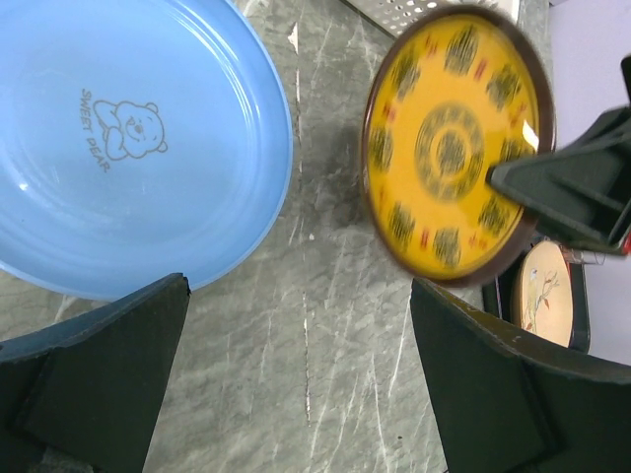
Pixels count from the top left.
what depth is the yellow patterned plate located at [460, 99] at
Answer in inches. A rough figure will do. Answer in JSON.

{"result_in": 9}

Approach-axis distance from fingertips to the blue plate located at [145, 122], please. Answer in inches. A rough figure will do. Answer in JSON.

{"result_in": 5}

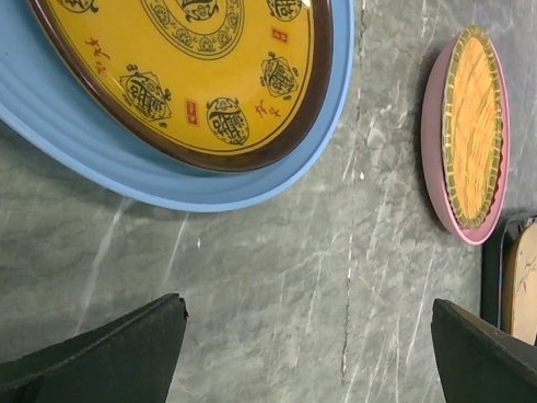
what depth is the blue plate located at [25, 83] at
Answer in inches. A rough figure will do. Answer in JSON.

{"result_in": 5}

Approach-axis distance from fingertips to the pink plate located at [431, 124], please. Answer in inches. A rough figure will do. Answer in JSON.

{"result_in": 8}

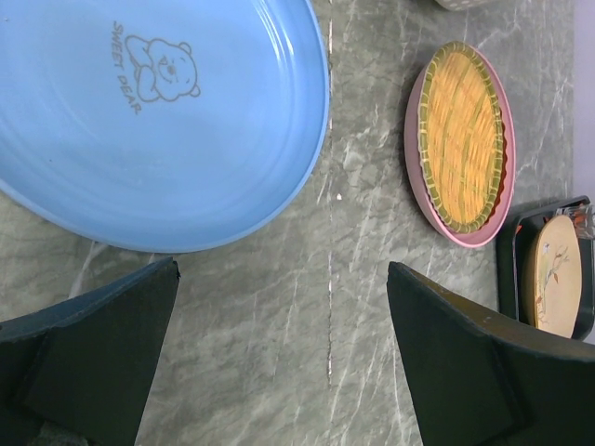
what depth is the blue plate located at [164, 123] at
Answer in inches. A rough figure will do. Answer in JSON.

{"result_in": 8}

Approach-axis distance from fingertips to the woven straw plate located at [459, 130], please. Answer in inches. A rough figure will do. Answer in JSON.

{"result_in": 9}

